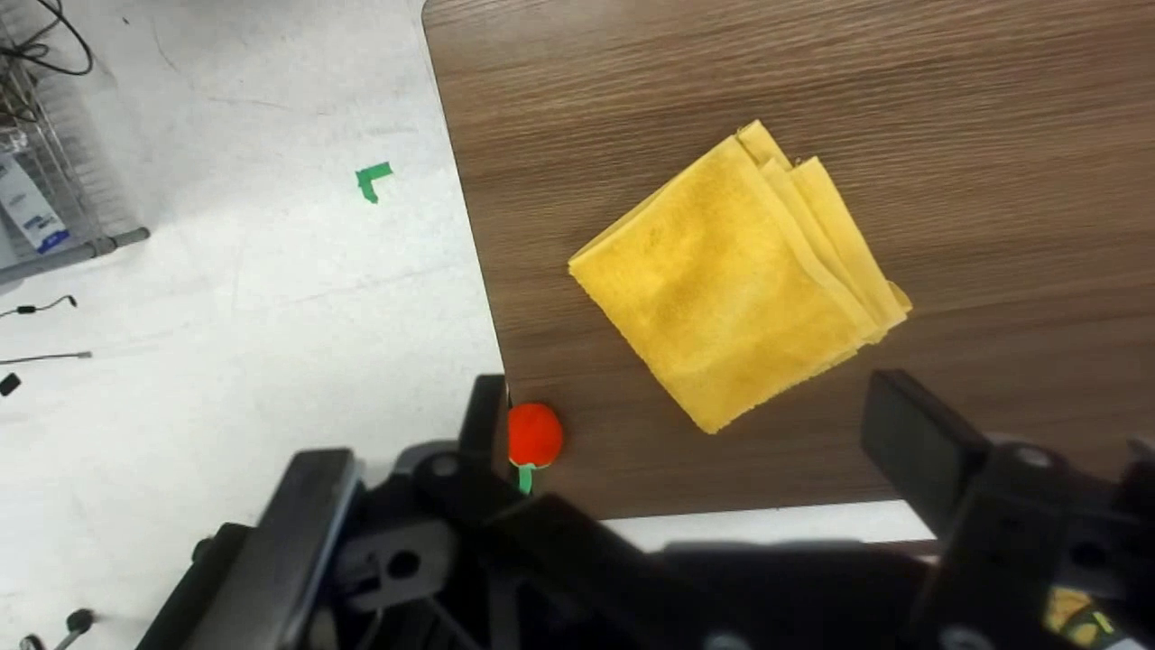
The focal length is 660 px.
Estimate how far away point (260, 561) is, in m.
0.088
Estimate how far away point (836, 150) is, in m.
0.460
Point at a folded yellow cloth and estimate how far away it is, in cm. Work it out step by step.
Location: (731, 283)
Opposite edges: (642, 360), (846, 206)
Apparent span = sqrt((846 - 642)^2 + (360 - 206)^2) = 256 px
Real span ≈ 18.8 cm
Distance from the camera = focal length * real span / apparent span = 660 * 18.8 / 256 = 48.5 cm
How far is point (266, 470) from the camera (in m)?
1.561
